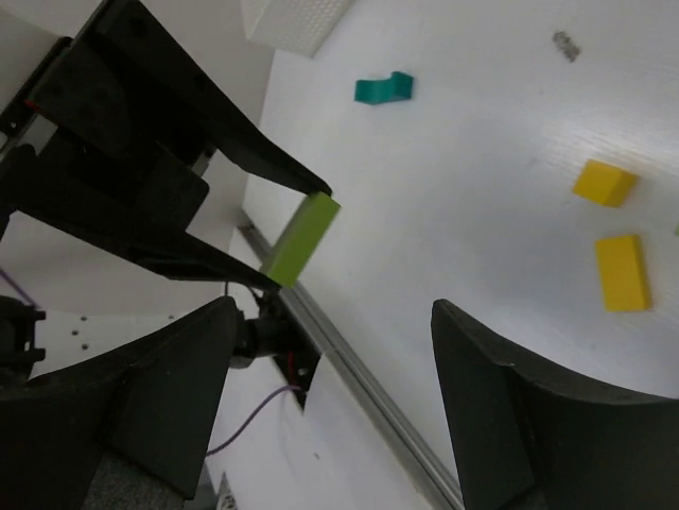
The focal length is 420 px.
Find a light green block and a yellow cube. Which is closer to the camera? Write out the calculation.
Light green block: at (300, 238), depth: about 20.6 cm
Yellow cube: at (605, 183), depth: about 27.3 cm
Compare the depths: 20.6 < 27.3
Closer: light green block
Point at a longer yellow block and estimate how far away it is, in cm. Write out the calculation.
Location: (619, 254)
Opposite edges: (617, 237), (629, 311)
Size in pixels = sqrt((629 - 617)^2 + (311 - 237)^2) = 75 px
Real size: about 4.9 cm
Depth = focal length * real size / size in pixels = 420 * 4.9 / 75 = 27.4 cm
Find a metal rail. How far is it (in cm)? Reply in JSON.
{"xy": [435, 482], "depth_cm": 42.3}
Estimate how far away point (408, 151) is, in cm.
45.9
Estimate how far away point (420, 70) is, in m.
0.445
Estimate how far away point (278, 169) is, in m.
0.210
